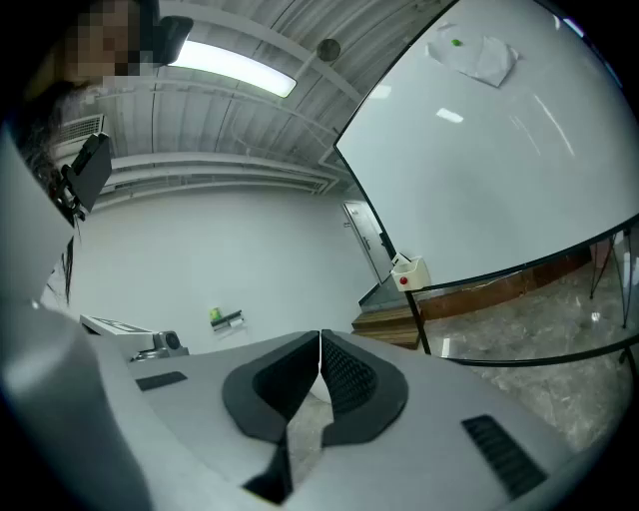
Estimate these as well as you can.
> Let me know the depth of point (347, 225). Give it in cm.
295.8
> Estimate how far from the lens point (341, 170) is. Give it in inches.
95.0
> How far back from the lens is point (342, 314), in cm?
204.7
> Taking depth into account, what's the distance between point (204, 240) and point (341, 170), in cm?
231.8
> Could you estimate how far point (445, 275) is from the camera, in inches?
19.8
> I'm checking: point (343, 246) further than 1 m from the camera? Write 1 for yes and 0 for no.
1
